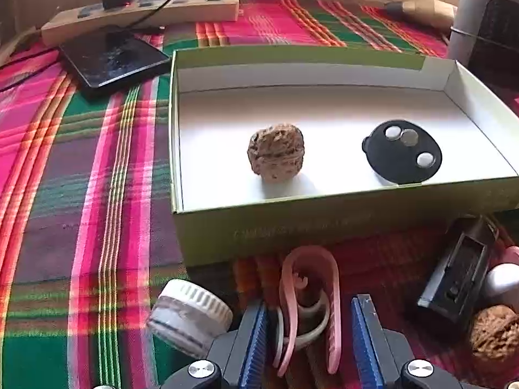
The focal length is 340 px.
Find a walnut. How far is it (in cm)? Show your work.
Location: (276, 149)
Edges: (248, 158), (304, 147)
Apparent span = √((304 - 248)² + (158 - 147)²) = 57 px
Actual span ≈ 2.8 cm
Distance = focal length · actual span / apparent span = 340 · 2.8 / 57 = 16.7 cm
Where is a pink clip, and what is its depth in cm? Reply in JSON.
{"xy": [310, 269], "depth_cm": 13.5}
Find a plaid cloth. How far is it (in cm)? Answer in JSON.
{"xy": [35, 254], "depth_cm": 12.2}
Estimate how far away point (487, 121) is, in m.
0.24
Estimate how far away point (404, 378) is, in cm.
7.5
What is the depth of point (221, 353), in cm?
8.5
